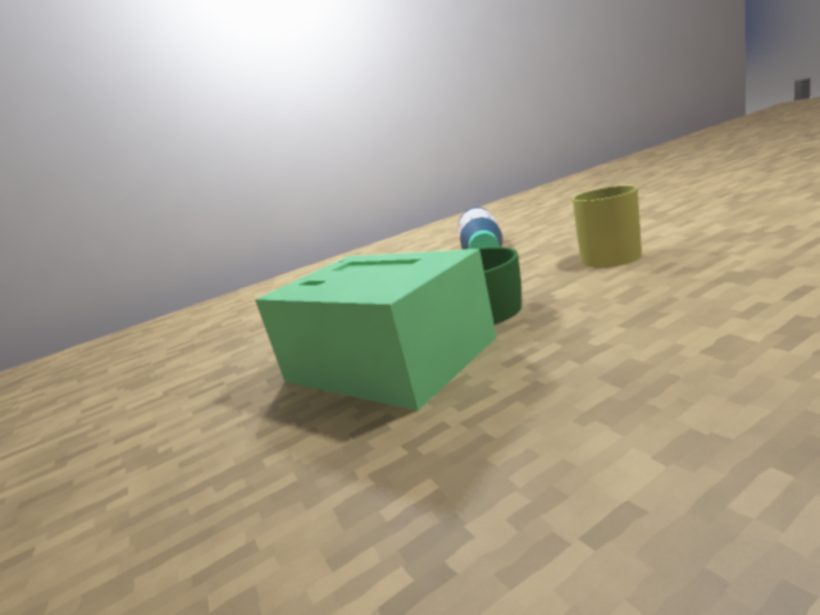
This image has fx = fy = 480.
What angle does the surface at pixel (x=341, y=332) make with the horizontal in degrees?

90°

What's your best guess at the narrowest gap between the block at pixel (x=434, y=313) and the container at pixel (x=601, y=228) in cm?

14.5cm

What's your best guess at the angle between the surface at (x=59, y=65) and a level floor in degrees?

90°

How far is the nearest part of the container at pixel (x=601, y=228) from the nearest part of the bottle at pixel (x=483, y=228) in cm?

7.7cm

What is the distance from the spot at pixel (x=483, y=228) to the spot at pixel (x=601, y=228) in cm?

12.8cm

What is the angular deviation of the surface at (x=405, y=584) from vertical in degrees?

90°

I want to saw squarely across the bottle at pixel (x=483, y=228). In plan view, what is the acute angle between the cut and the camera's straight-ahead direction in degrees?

86°

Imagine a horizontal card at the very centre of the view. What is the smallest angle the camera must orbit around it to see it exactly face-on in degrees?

71°

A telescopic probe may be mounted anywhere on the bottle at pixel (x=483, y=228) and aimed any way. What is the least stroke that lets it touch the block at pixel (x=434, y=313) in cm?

13.8cm

